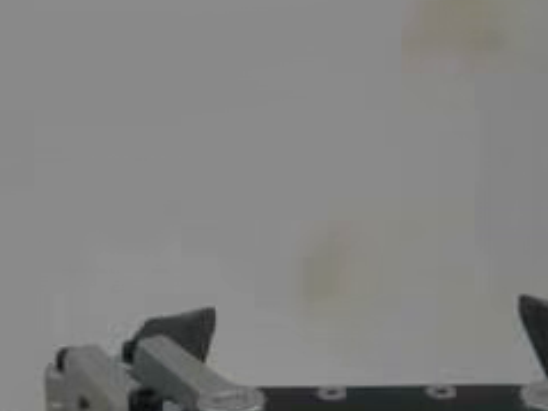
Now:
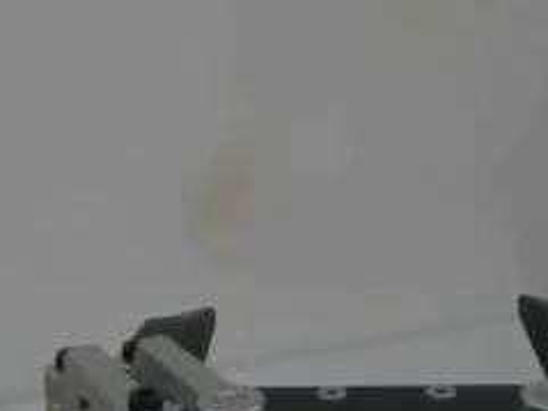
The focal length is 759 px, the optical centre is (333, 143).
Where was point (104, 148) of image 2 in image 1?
[213, 235]
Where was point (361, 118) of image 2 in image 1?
[451, 183]
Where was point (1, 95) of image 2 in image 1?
[117, 195]
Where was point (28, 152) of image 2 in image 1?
[145, 245]
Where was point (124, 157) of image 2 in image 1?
[233, 242]
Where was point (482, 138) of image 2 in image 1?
out of view
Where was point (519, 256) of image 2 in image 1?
out of view
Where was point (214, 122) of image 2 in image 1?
[313, 201]
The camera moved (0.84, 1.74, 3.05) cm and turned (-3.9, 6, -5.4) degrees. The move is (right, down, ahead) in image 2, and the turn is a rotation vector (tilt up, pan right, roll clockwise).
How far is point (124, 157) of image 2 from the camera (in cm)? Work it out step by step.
Same point in image 1: (233, 242)
Lens distortion: small
Corrected for the turn = (233, 242) rotated by (3.9, -6, 5.4) degrees = (145, 178)
Shift in x = 145 - 124 = 21 px
Pixels from centre = 145 - 333 = -188 px
Depth = (focal length * move right - pixels from centre * move ahead) / shift = (759 * 0.84 - (-188) * 3.05) / 21 = (637.56 - (-573.4)) / 21 = 1210.96 / 21 = 57.7 cm
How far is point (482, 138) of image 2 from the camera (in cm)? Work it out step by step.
Same point in image 1: out of view, so can't triangulate
Depth by eye ≈ 63.9 cm
